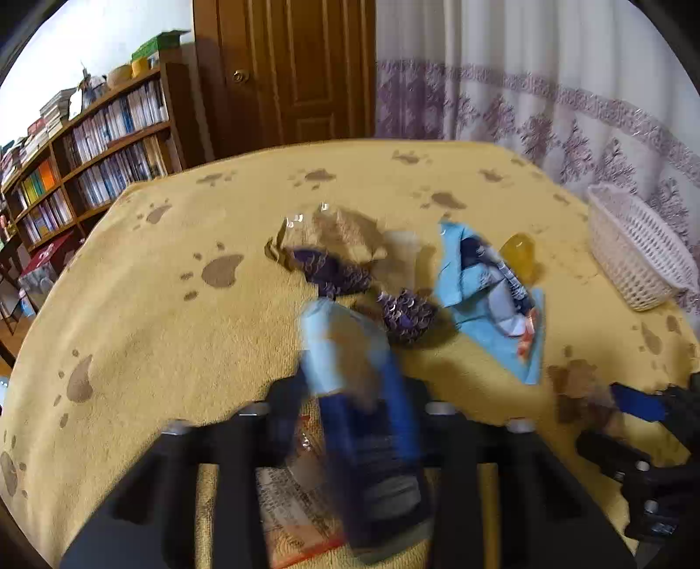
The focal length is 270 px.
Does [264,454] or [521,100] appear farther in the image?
[521,100]

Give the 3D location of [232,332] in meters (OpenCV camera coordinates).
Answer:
(-0.079, 0.030, 0.172)

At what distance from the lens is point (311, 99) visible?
1.01 metres

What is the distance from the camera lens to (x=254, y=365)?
155 mm

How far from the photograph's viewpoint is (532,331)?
138 millimetres

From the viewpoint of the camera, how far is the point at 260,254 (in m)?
0.23

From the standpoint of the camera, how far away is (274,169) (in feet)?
1.19

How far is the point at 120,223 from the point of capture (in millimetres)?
269

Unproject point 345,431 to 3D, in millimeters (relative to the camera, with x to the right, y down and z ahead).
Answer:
(-1, 43, 74)

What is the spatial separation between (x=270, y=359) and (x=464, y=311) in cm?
12.1

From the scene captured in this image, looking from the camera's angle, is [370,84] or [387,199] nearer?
[387,199]

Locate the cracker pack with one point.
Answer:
(359, 394)

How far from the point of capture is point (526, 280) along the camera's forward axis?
190mm

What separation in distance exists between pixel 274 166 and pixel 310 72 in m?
0.96

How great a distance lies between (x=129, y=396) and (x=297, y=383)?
0.14 m

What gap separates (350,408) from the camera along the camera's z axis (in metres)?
0.08

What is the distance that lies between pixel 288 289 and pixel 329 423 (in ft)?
0.44

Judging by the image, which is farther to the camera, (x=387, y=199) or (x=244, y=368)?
(x=387, y=199)
